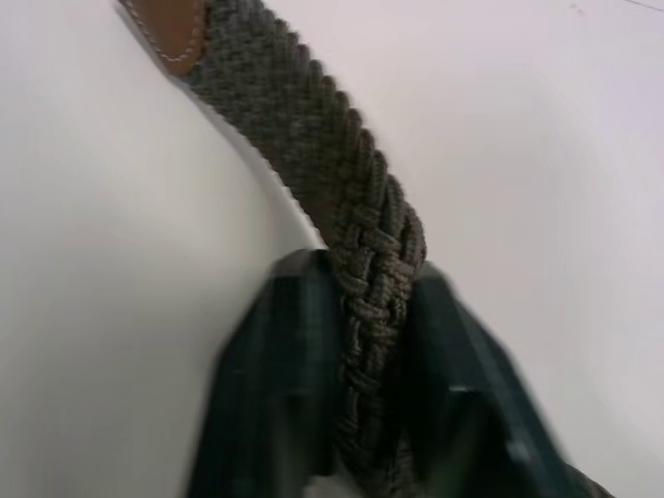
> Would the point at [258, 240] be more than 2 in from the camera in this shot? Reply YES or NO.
YES
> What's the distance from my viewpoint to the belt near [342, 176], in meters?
0.081 m
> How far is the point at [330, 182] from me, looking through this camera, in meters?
0.084 m
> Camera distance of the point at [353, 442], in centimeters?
6.7 cm
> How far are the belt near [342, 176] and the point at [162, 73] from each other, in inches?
2.9 in
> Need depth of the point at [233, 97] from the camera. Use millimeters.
105 mm
